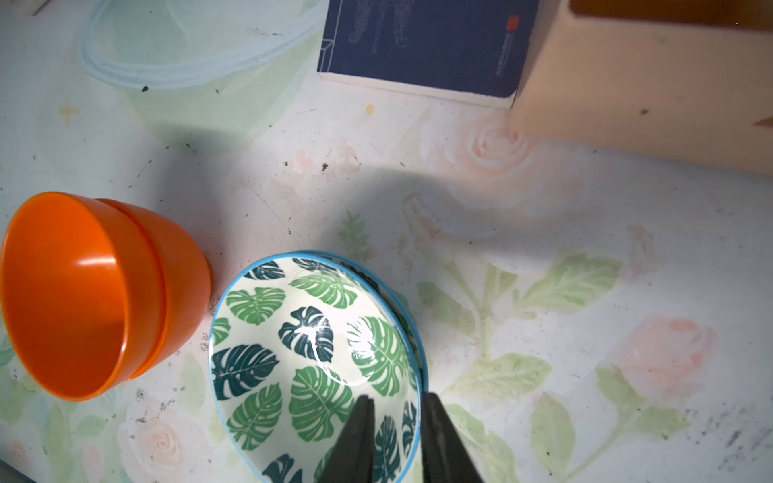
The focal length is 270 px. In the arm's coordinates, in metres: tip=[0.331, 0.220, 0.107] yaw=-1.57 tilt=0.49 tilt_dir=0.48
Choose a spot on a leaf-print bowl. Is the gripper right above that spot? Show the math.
Leaf-print bowl: pixel (301, 335)
Spot straight below the gripper: (425, 325)
Error right in the image ~ -0.084 m
Error up in the image ~ -0.007 m
Image right, in the arm's axes = (cos(yaw), sin(yaw)) = (cos(-1.57), sin(-1.57)) = (0.001, -1.000)
Image up, in the arm's axes = (-sin(yaw), cos(yaw)) = (1.000, 0.001)
Move = error right * image right + error up * image up = -0.084 * (0.001, -1.000) + (-0.007) * (1.000, 0.001) = (-0.007, 0.084) m
Target = tip + move = (0.331, 0.220) + (-0.007, 0.084) = (0.324, 0.304) m
Length of the move = sqrt((-0.007)**2 + 0.084**2) = 0.084 m
Lined up (within 0.02 m)? 0.084 >= 0.02, so no
